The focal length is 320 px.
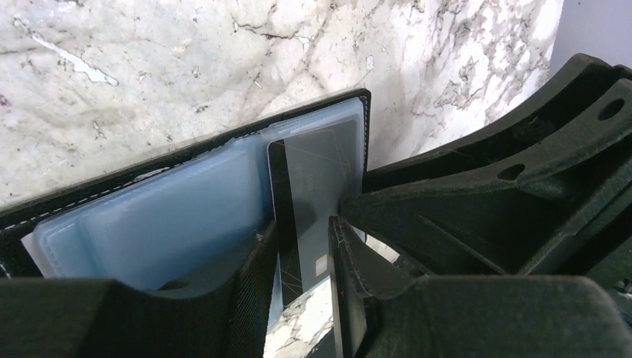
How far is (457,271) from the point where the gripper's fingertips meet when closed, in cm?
7.5

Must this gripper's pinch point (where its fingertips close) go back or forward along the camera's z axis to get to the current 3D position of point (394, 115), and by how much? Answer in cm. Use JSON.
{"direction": "forward", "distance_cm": 5.4}

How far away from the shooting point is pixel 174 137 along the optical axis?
0.109 meters

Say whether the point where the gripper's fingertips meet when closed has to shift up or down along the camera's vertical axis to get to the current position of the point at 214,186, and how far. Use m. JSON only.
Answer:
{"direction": "up", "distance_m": 0.017}

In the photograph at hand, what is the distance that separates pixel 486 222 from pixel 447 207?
0.65 inches

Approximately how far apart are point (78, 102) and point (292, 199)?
0.083 meters

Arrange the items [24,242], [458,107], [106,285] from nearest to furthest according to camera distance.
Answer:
[106,285] < [24,242] < [458,107]

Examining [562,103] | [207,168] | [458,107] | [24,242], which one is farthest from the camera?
[458,107]

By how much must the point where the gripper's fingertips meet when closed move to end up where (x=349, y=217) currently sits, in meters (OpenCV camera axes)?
(0.023, -0.001, 0.013)

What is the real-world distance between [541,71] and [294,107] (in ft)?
1.447

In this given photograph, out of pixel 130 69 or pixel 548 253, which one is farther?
pixel 548 253

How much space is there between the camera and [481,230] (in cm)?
13.7

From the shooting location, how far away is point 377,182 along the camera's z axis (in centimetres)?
17.9

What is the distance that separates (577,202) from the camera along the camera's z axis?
11.1 cm

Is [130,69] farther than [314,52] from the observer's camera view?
No

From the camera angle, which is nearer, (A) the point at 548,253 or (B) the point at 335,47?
(A) the point at 548,253

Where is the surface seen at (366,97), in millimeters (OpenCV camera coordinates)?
(25, -46, 174)

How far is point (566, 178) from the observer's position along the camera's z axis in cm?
11.3

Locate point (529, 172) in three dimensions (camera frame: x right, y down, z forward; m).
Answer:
(0.074, -0.004, 0.113)

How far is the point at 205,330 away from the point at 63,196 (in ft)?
0.216

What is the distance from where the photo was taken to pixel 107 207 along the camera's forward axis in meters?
0.092

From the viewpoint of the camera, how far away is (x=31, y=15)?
0.077 meters

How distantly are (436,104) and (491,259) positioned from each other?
0.139 m

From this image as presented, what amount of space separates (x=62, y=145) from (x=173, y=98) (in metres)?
0.034

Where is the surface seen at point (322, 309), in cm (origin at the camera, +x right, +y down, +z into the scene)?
(0.2, 8.2, 20.9)

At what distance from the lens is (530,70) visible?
39.3cm

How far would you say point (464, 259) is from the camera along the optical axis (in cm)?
14.6
